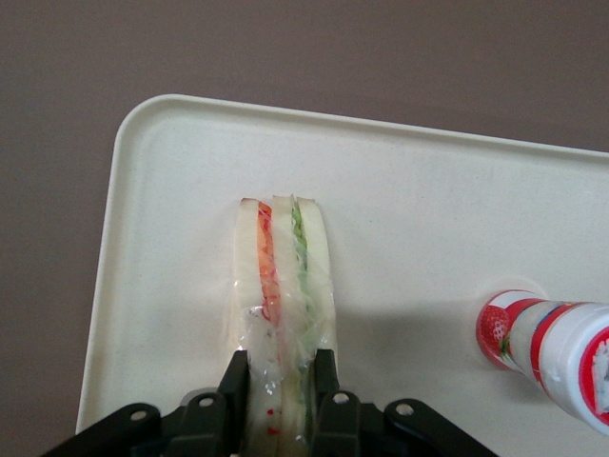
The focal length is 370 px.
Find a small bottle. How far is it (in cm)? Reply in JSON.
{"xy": [547, 346], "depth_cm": 16.7}
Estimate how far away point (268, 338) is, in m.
0.144
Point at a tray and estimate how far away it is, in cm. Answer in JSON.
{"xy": [428, 209], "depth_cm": 23.2}
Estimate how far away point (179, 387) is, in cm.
22.1
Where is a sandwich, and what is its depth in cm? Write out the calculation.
Pixel: (283, 286)
Opposite edges: (226, 328), (335, 324)
Apparent size = sqrt((335 - 226)**2 + (328 - 324)**2) = 109 px
Real size ~ 4.7 cm
Depth = focal length * real size / apparent size = 370 * 4.7 / 109 = 16.0 cm
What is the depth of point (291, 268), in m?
0.162
